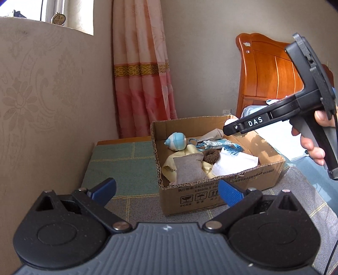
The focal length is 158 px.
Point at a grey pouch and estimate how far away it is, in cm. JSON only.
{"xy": [189, 169], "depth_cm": 30.4}
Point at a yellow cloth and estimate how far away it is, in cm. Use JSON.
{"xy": [169, 163], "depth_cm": 33.8}
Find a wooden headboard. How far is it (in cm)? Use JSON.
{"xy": [272, 70], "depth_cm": 102.0}
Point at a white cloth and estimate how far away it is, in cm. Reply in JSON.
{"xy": [232, 163], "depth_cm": 33.2}
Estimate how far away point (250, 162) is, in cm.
32.6
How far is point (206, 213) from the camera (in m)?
0.258
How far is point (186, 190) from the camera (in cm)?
22.3
